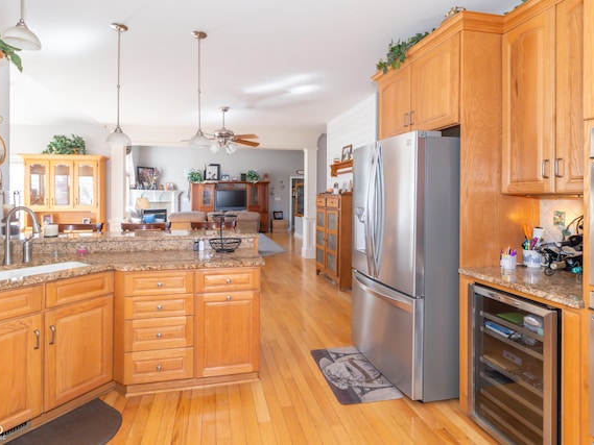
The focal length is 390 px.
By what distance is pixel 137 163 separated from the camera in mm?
13127

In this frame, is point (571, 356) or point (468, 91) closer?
point (571, 356)

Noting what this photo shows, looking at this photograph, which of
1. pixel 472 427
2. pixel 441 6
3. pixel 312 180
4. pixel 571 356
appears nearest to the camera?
pixel 571 356

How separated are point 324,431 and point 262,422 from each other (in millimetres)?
365

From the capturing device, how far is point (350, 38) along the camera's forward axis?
3.40 m

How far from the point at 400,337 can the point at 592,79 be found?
177 cm

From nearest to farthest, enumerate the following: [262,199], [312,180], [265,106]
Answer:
[265,106] → [312,180] → [262,199]

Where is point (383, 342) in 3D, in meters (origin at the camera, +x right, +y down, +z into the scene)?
(0.63, 0.86, 2.79)

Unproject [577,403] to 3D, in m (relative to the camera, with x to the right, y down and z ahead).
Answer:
(1.21, 0.78, 1.64)

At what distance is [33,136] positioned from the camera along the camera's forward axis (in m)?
7.91

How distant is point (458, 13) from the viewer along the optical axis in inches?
92.5

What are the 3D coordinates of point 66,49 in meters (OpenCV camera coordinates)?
(-2.21, -1.67, 3.81)

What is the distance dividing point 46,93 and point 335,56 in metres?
4.28

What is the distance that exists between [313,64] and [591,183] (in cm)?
309

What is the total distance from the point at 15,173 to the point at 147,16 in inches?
292

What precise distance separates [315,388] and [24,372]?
171cm

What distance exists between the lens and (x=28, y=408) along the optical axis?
2126 mm

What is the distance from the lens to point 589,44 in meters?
1.62

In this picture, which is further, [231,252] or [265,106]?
[265,106]

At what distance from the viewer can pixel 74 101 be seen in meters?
5.87

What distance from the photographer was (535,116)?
214 centimetres

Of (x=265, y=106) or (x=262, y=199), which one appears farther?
(x=262, y=199)

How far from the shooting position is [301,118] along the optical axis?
677 centimetres
